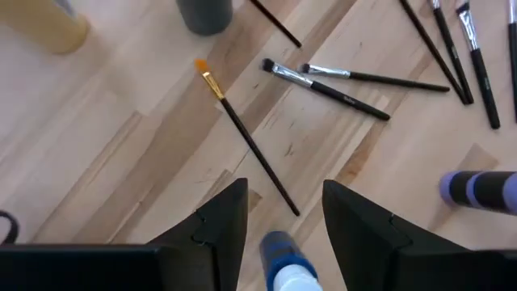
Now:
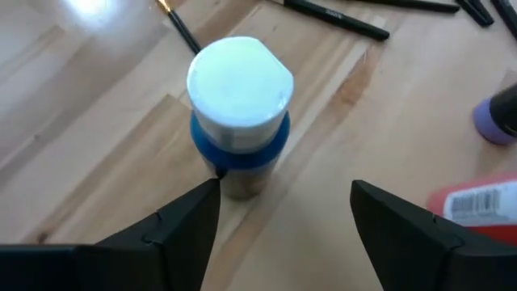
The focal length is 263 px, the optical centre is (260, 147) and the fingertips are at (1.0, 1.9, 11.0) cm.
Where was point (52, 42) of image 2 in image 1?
[135, 127]
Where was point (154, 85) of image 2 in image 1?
[216, 162]
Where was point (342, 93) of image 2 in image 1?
[349, 166]
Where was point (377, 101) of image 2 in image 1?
[373, 173]
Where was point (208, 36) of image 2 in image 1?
[251, 118]
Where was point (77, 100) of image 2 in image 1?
[162, 173]
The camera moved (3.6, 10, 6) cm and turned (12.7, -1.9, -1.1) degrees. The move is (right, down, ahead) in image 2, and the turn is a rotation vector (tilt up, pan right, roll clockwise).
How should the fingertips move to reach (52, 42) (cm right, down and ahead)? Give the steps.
In image 1: (135, 127)
Lens distortion: small
Without the rotation = (135, 127) rotated by (-12.7, 1.9, 1.1) degrees = (145, 183)
Parallax in y = 183 − 42 = 141 px
Pixels from centre = 183 − 147 = 36 px
Depth = (focal length × move down − pixels from centre × move ahead) / parallax = (263 × 10 − 36 × 6) / 141 = (2630 − 216) / 141 = 2414 / 141 = 17.1 cm
Right of the camera ≈ -13.7 cm
Down from the camera ≈ -7.0 cm
Offset = (right, down, depth) − fingertips = (-13.7, -7.0, 17.1) − (1.0, 1.9, 11.0) = (-14.7, -8.9, 6.1) cm
Between the fingers? no
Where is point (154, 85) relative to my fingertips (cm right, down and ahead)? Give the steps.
In image 1: (216, 162)
Lens distortion: small
Without the rotation = (216, 162) rotated by (-12.7, 1.9, 1.1) degrees = (223, 221)
Parallax in y = 221 − 85 = 136 px
Pixels from centre = 221 − 147 = 74 px
Depth = (focal length × move down − pixels from centre × move ahead) / parallax = (263 × 10 − 74 × 6) / 136 = (2630 − 444) / 136 = 2186 / 136 = 16.1 cm
Right of the camera = (x − centre x) × depth / focal length = (154 − 260) × 16.1 / 263 = -6.5 cm
Down from the camera = (y − centre y) × depth / focal length = (85 − 147) × 16.1 / 263 = -3.8 cm
Offset = (right, down, depth) − fingertips = (-6.5, -3.8, 16.1) − (1.0, 1.9, 11.0) = (-7.5, -5.7, 5.1) cm
Between the fingers? no
